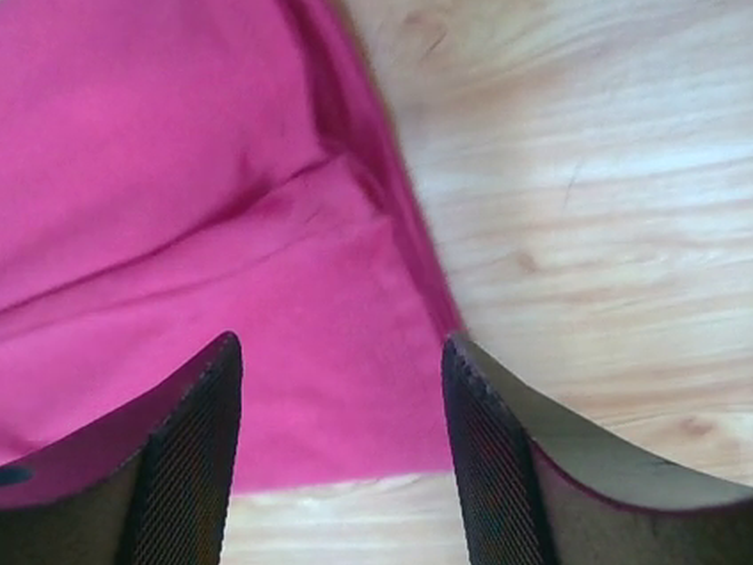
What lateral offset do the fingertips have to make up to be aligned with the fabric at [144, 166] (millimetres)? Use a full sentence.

For the fingers to line up with the fabric at [144, 166], the hand should shift 64 millimetres to the left.

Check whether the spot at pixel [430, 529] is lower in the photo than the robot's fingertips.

Yes.

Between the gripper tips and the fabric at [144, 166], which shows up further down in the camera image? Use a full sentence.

In the camera image, the gripper tips appear further down.

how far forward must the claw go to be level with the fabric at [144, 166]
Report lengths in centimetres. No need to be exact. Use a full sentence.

The remaining forward travel before the fingers are even with the fabric at [144, 166] is 8 centimetres.

